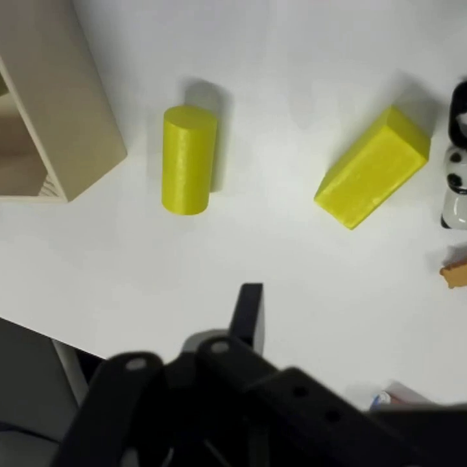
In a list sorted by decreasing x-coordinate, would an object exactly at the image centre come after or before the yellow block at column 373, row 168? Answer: after
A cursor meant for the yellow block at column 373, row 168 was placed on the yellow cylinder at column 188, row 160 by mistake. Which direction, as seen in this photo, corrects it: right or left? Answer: right
